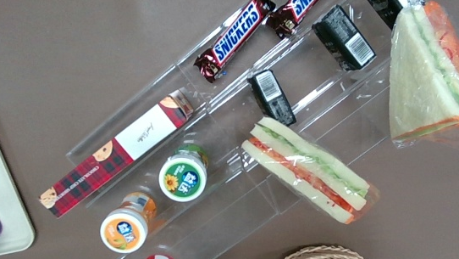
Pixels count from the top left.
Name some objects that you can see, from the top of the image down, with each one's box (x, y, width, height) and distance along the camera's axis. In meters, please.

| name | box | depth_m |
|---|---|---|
| chocolate bar | [312, 5, 64, 65] | 0.367 |
| chocolate bar | [248, 70, 48, 56] | 0.386 |
| red plaid biscuit box | [39, 90, 154, 127] | 0.424 |
| wrapped sandwich | [242, 117, 136, 107] | 0.332 |
| white bottle green label | [163, 162, 39, 36] | 0.384 |

